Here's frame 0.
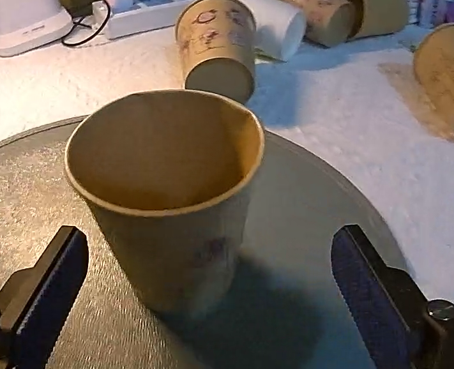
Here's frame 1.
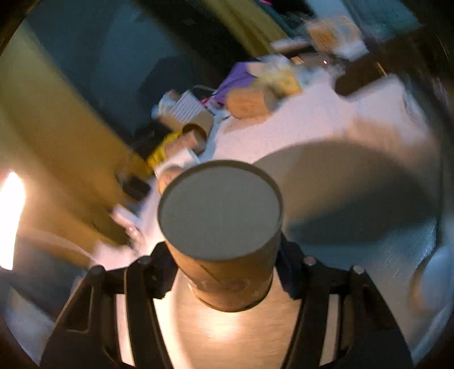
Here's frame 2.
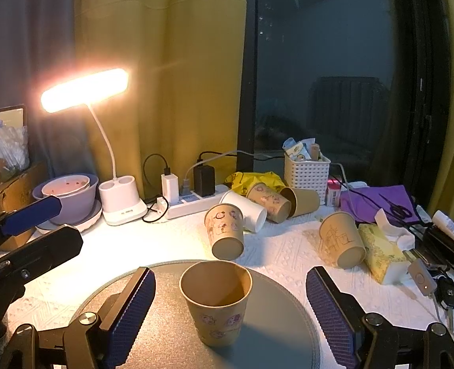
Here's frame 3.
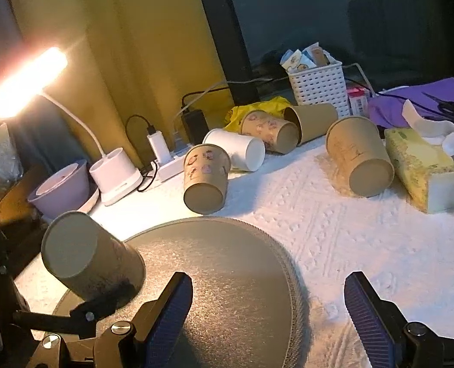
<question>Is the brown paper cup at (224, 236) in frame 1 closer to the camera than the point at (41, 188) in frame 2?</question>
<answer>Yes</answer>
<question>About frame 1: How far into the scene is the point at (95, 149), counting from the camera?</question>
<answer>33.4cm</answer>
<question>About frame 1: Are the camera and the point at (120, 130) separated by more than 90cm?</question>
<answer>No</answer>
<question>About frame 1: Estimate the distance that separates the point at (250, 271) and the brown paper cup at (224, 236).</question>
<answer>2.1cm</answer>
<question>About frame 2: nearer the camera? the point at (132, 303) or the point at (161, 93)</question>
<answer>The point at (132, 303)</answer>
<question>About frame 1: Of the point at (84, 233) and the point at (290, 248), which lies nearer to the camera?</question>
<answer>The point at (290, 248)</answer>
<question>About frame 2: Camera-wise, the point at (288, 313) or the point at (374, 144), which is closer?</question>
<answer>The point at (288, 313)</answer>
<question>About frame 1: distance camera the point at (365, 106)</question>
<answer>16.8cm</answer>
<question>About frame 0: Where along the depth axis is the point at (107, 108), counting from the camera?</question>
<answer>15.4cm</answer>
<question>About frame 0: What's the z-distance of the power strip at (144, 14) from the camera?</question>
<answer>41.0cm</answer>
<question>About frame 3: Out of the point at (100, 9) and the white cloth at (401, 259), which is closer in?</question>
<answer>The white cloth at (401, 259)</answer>
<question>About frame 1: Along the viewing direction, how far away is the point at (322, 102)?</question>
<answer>22.9cm</answer>
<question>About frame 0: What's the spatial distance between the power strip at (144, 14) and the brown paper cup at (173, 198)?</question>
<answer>30.4cm</answer>
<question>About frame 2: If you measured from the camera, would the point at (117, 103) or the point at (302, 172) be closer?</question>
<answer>The point at (117, 103)</answer>
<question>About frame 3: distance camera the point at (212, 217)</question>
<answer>33.7cm</answer>
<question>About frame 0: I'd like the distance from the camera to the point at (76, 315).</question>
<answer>17.7cm</answer>
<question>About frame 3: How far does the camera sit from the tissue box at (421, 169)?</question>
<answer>20.7cm</answer>
